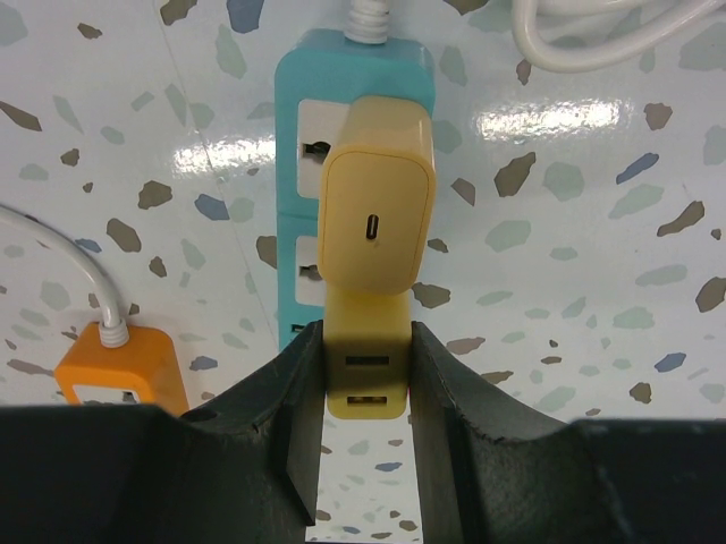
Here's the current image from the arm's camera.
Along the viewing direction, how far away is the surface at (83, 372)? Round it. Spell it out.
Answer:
twenty-two centimetres
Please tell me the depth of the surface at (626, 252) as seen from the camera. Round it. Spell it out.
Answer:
nineteen centimetres
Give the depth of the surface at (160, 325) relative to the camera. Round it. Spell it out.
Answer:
twenty-four centimetres
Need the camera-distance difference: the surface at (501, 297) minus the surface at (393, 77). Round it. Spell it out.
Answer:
nine centimetres
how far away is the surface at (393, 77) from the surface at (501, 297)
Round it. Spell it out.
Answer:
twelve centimetres
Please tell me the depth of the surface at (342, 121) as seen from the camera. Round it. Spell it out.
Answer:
fourteen centimetres
